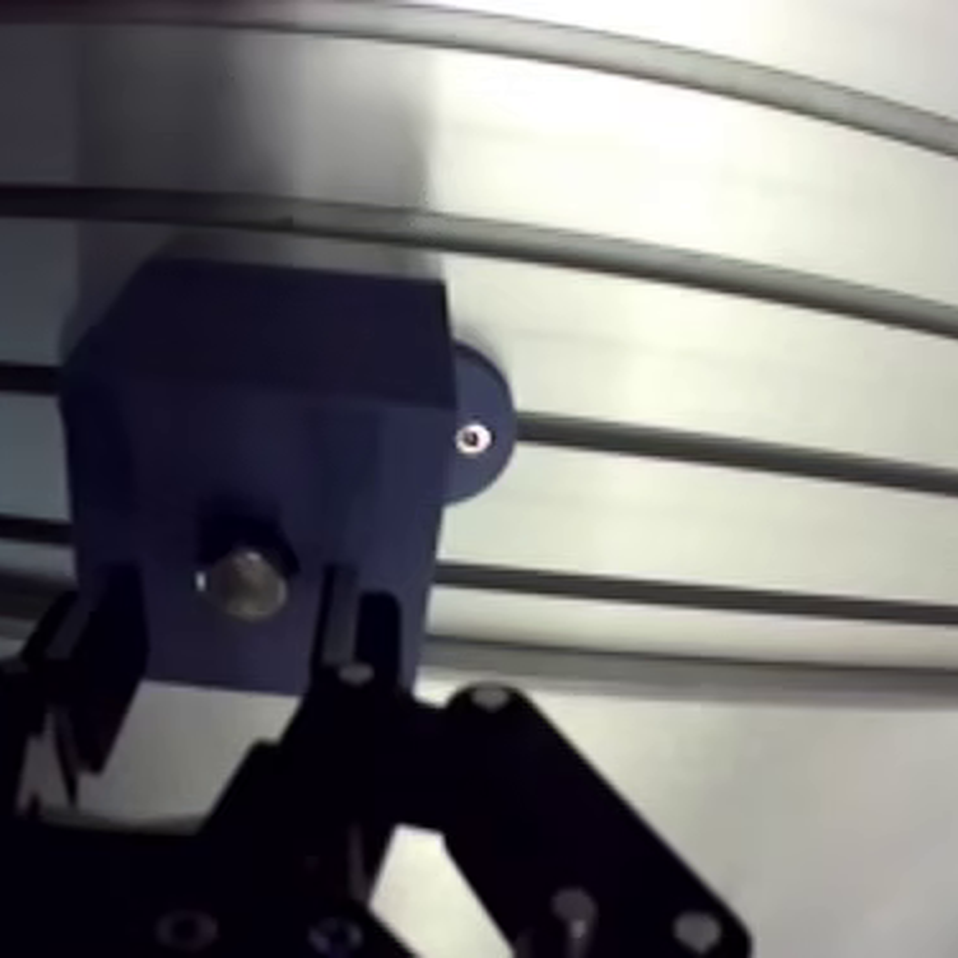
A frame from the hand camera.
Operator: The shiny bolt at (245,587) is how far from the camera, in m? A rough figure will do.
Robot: Around 0.17 meters
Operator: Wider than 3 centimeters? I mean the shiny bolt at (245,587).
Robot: No
